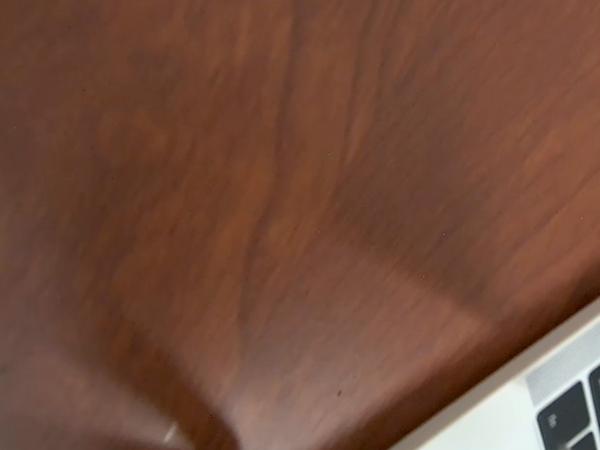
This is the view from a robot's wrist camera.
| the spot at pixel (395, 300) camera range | 4 in |
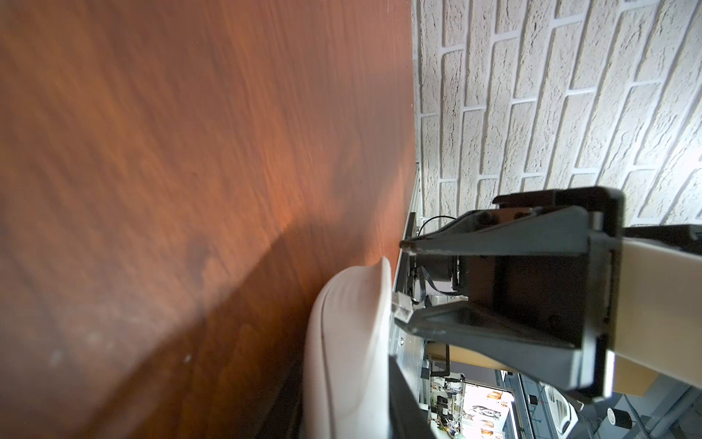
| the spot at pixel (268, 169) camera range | 3 in |
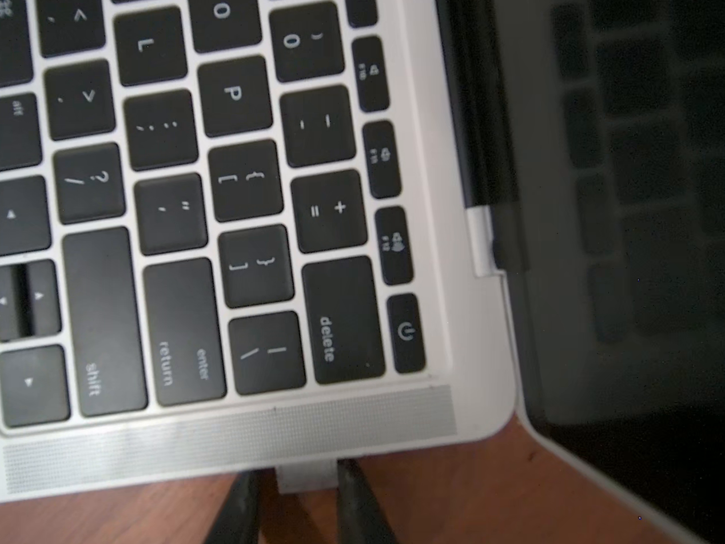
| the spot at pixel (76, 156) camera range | 3 in |
